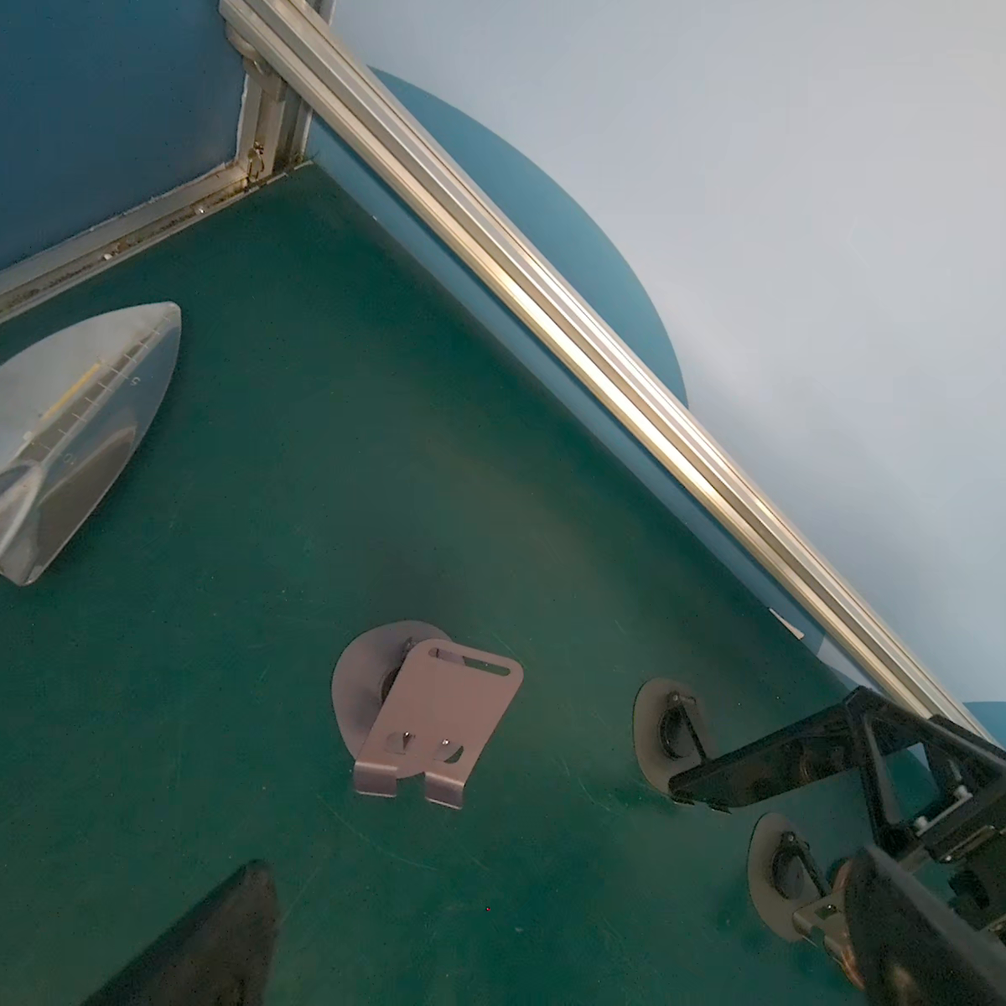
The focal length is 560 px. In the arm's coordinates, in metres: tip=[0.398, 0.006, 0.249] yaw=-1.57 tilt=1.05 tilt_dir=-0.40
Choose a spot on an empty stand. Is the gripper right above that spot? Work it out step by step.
Empty stand: at (436, 723)
Going straight down, the gripper lands at: (272, 871)
Gap right in the image ≈ 0.051 m
Gap up in the image ≈ 0.058 m
Image right, in the arm's axes = (cos(yaw), sin(yaw)) = (cos(-1.57), sin(-1.57)) = (0.001, -1.000)
Image up, in the arm's axes = (-sin(yaw), cos(yaw)) = (1.000, 0.001)
Move = gap right · image right + gap up · image up = 0.051 · (0.001, -1.000) + 0.058 · (1.000, 0.001) = (0.058, -0.051) m
New position = tip + move = (0.398, 0.006) + (0.058, -0.051) = (0.456, -0.045) m
Distance to move = √(0.058² + (-0.051)²) = 0.077 m
Lined up (within 0.02 m)? 0.077 ≥ 0.02, so no
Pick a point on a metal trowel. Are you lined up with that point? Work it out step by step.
Metal trowel: at (20, 453)
Going straight down, the gripper lands at: (272, 871)
Gap right in the image ≈ -0.138 m
Gap up in the image ≈ 0.156 m
Image right, in the arm's axes = (cos(yaw), sin(yaw)) = (cos(-1.57), sin(-1.57)) = (0.001, -1.000)
Image up, in the arm's axes = (-sin(yaw), cos(yaw)) = (1.000, 0.001)
Move = gap right · image right + gap up · image up = -0.138 · (0.001, -1.000) + 0.156 · (1.000, 0.001) = (0.156, 0.138) m
New position = tip + move = (0.398, 0.006) + (0.156, 0.138) = (0.554, 0.144) m
Distance to move = √(0.156² + 0.138²) = 0.208 m
Lined up (within 0.02 m)? 0.208 ≥ 0.02, so no
